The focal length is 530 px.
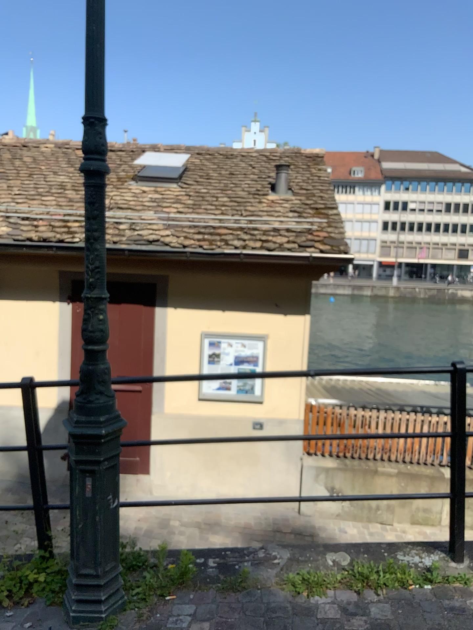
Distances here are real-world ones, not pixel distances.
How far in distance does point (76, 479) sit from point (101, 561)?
0.38 metres

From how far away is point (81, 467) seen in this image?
85.0 inches

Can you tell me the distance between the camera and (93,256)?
6.86 ft

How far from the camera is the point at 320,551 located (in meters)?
2.65

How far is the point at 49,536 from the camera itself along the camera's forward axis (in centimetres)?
265

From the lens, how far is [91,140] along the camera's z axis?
2.03 metres

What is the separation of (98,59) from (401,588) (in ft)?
8.22

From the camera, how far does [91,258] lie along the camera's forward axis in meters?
2.09

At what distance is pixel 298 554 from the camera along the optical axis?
2.64m

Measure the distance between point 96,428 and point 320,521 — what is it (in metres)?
1.42

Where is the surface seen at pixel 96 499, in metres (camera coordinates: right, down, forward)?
(-0.58, 0.77, 2.20)

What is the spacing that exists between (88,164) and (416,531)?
2.37 meters

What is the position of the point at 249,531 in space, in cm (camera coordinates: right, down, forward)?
(6, 117, 284)

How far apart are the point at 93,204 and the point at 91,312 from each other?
1.38 feet

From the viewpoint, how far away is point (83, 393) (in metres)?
2.15

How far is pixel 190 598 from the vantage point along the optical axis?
2377 mm

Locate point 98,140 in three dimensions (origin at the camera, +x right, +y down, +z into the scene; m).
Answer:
(-0.51, -0.64, 1.97)
